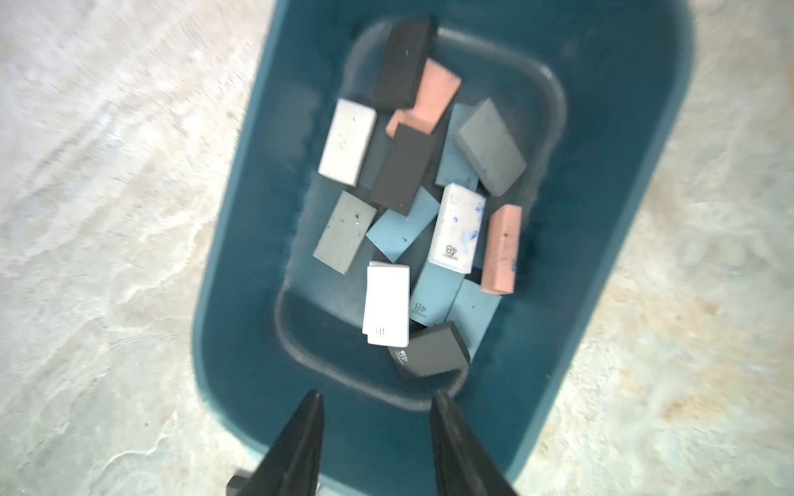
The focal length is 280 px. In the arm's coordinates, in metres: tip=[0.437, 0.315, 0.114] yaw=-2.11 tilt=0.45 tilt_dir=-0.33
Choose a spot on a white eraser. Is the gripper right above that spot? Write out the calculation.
White eraser: at (386, 305)
Spot straight below the gripper: (392, 336)
Offset right in the picture ≈ -0.004 m
Offset up in the picture ≈ 0.018 m
Picture right, in the arm's axes = (cos(yaw), sin(yaw)) = (cos(-2.11), sin(-2.11)) = (-0.513, -0.858)
Picture up, in the arm's axes = (-sin(yaw), cos(yaw)) = (0.858, -0.513)
Move = offset right · picture right + offset up · picture up = -0.004 · (-0.513, -0.858) + 0.018 · (0.858, -0.513) = (0.017, -0.006) m
Goal = tip + move = (0.437, 0.315) + (0.017, -0.006) = (0.454, 0.309) m
Length of the move = √(0.017² + (-0.006)²) = 0.018 m
Lined up (within 0.02 m)? 0.018 < 0.02, so yes
